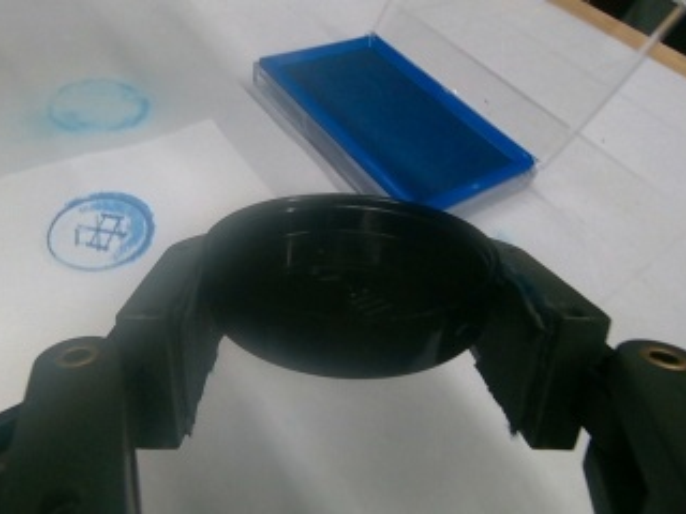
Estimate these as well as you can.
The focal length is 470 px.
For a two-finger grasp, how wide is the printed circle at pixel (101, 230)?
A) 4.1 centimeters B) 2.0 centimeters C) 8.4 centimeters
A) 4.1 centimeters
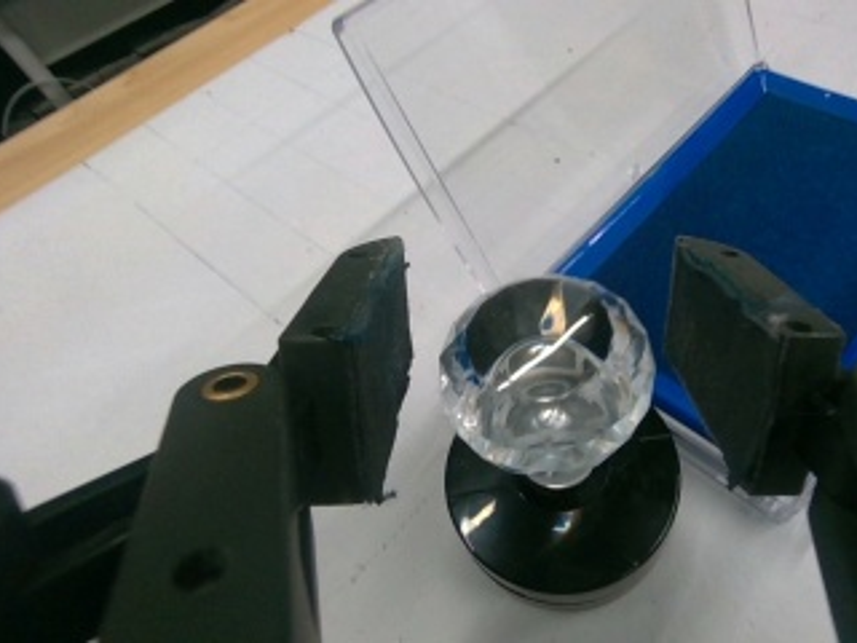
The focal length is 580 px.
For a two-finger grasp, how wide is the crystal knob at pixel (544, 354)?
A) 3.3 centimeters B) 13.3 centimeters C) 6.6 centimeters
A) 3.3 centimeters
